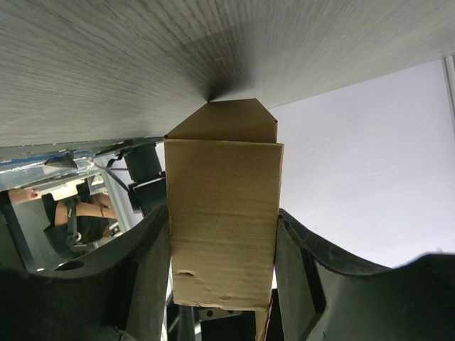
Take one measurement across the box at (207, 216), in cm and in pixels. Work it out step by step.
Physical size ~ 5.0 cm
Endpoints: (169, 214), (276, 221)
Size in the image = sqrt((276 - 169)**2 + (221 - 214)**2) = 107 px
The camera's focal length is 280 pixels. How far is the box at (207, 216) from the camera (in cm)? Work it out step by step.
Distance from the camera = focal length * physical size / size in the image = 280 * 5.0 / 107 = 13.1 cm
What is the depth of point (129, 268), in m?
0.082
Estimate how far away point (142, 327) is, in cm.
9.4
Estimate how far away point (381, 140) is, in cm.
77.6
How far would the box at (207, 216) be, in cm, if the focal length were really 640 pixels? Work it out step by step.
Distance from the camera = focal length * physical size / size in the image = 640 * 5.0 / 107 = 29.9 cm
